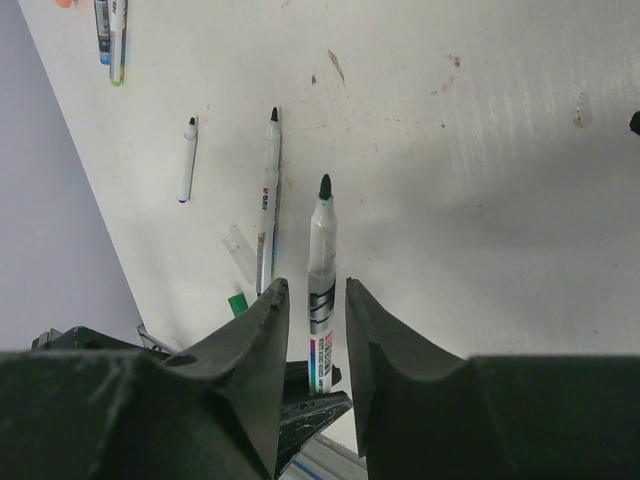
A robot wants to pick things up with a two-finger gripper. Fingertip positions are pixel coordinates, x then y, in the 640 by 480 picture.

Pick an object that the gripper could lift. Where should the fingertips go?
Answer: [[259, 198], [288, 220]]

